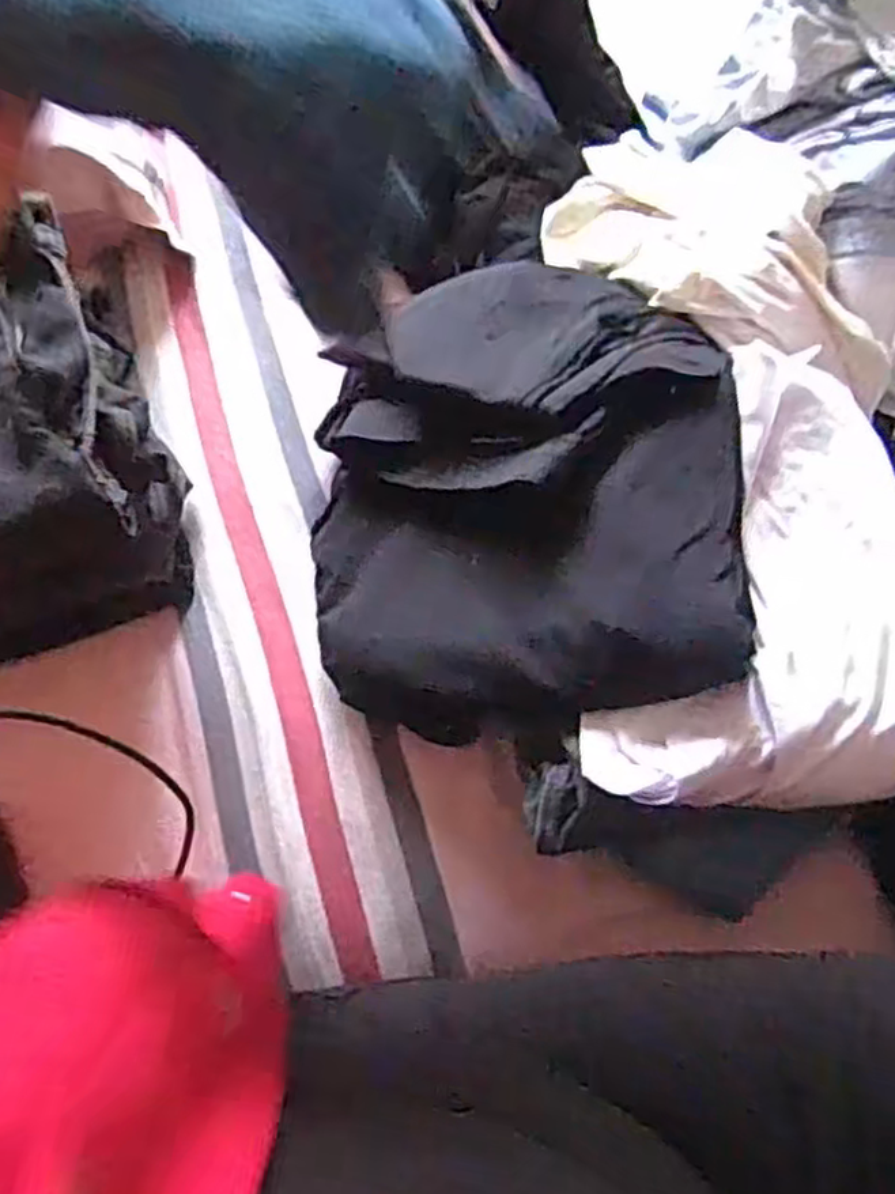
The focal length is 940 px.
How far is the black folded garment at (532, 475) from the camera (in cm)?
59.8
